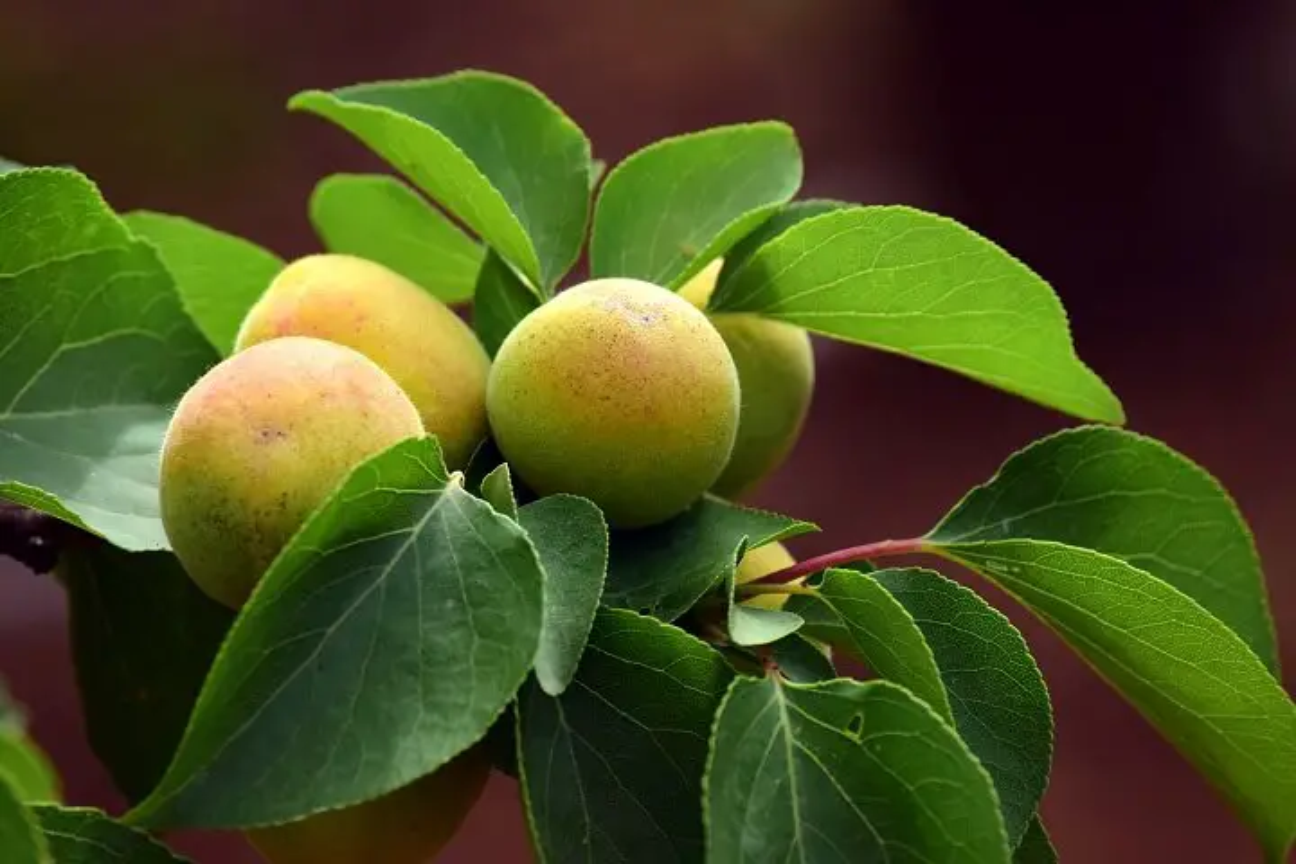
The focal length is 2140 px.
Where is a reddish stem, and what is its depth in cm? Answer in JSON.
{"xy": [845, 558], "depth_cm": 34.3}
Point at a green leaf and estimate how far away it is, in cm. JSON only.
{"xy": [924, 301], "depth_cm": 34.3}
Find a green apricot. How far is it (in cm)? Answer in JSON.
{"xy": [270, 452], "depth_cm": 29.7}
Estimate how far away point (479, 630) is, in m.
0.287
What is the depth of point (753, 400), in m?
0.370
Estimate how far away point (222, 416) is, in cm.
30.0
